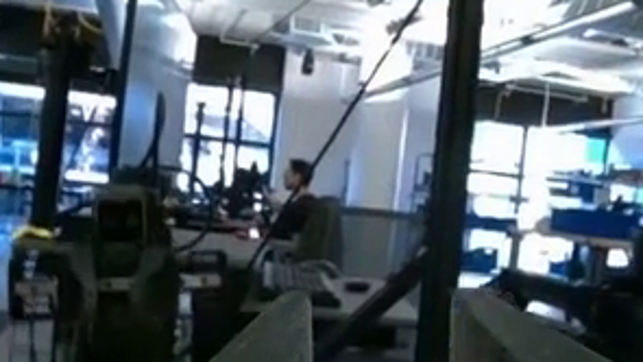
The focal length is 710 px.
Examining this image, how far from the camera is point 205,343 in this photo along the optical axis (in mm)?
1333

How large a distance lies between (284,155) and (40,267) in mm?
4338

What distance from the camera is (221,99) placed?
4891mm

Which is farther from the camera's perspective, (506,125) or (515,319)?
(506,125)

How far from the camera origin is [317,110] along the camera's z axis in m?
4.965

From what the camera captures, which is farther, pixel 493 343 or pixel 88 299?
pixel 88 299

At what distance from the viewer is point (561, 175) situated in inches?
195.24

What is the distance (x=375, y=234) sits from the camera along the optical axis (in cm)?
276.4

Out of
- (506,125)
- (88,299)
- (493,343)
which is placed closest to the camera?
(493,343)

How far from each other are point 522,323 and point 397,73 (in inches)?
188.31

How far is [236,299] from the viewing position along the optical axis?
4.369 ft

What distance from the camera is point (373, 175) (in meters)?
4.785

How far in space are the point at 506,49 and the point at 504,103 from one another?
38.2 cm

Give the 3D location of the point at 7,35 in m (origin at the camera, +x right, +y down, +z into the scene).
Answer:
(-2.387, -1.101, 5.320)

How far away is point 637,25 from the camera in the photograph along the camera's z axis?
4.637 m

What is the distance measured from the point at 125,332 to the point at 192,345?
2.154 ft

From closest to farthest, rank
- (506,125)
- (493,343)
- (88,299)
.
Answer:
(493,343)
(88,299)
(506,125)

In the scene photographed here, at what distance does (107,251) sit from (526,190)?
4.617m

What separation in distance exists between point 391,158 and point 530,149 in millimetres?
1020

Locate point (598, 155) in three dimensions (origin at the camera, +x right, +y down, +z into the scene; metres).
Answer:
(1.961, -0.177, 5.023)

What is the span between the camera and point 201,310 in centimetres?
132.2

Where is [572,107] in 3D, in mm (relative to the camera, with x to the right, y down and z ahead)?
(1802, -525, 5104)
